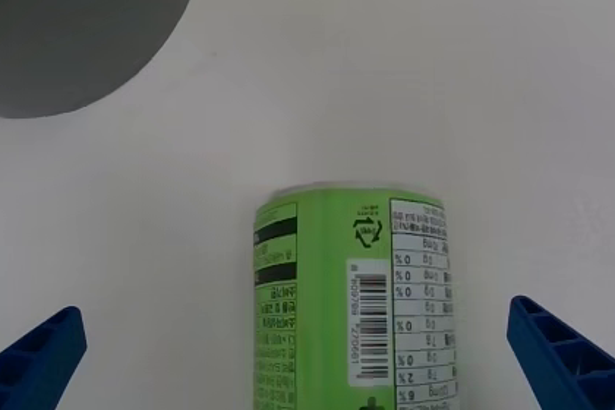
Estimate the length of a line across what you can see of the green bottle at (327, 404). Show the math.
Actual size: about 6.1 cm
Endpoints: (254, 404), (460, 404)
Apparent size = 460 - 254 = 206 px
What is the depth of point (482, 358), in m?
0.202
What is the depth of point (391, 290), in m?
0.161
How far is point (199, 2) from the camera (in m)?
0.265
